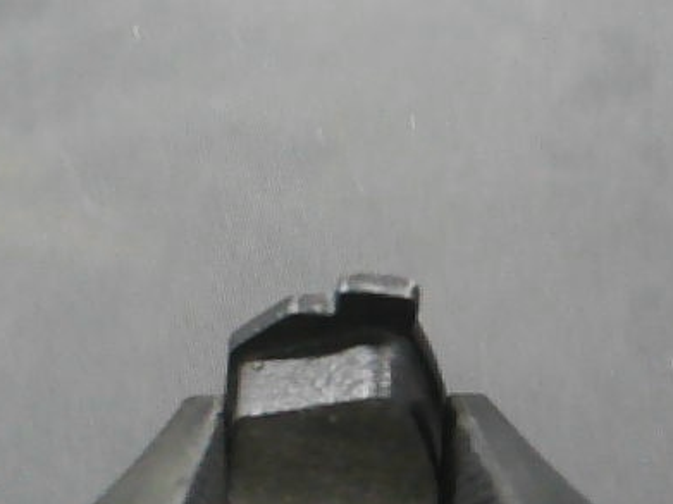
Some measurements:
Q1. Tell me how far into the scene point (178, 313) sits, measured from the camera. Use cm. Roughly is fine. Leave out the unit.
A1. 44

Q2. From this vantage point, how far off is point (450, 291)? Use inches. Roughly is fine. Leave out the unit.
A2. 16

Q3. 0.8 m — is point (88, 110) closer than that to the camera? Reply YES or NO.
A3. YES

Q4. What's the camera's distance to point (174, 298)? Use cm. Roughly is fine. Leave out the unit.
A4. 44

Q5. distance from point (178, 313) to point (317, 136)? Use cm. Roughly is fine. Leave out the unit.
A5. 13

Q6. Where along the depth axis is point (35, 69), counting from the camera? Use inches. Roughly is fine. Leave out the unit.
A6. 23

